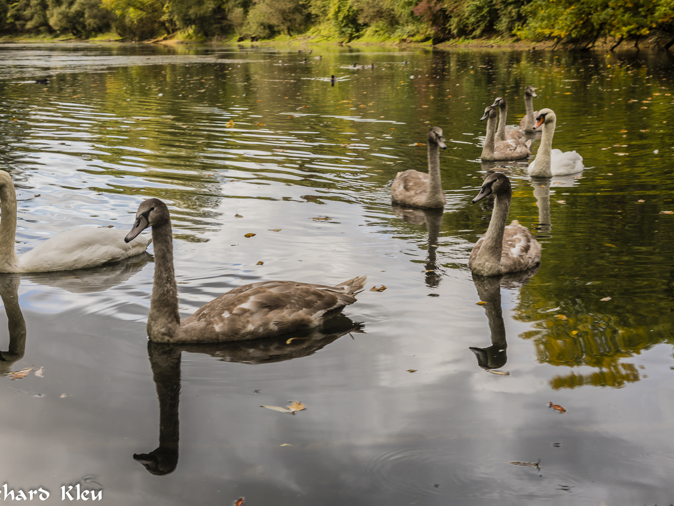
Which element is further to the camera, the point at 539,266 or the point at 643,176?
the point at 643,176

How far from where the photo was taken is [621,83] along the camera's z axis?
971 inches

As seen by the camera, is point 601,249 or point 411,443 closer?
point 411,443

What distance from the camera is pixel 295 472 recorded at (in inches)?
157

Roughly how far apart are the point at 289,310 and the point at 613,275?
3.56m

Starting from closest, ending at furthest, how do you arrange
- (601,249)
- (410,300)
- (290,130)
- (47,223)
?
(410,300)
(601,249)
(47,223)
(290,130)

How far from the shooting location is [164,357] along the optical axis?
17.9ft

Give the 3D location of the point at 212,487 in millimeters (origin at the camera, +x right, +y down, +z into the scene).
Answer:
(-740, 1390, 3872)

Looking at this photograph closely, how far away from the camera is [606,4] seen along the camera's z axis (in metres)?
38.3

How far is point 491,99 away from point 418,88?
462 centimetres

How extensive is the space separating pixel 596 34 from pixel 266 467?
44548 millimetres

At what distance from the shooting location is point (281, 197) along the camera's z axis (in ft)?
35.6

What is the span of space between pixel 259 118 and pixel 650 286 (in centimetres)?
1492

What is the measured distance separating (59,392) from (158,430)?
1.01 meters

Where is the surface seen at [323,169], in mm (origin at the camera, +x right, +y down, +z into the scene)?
(-264, -1634, 12841)

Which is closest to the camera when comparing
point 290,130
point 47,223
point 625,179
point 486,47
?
point 47,223

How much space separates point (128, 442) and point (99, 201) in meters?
7.06

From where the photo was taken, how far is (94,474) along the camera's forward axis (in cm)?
400

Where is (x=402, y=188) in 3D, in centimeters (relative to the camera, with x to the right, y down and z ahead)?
(106, -105, 1055)

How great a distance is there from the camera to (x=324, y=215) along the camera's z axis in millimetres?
9717

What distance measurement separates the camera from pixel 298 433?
172 inches

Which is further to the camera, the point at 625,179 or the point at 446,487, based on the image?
the point at 625,179

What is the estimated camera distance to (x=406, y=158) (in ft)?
45.2
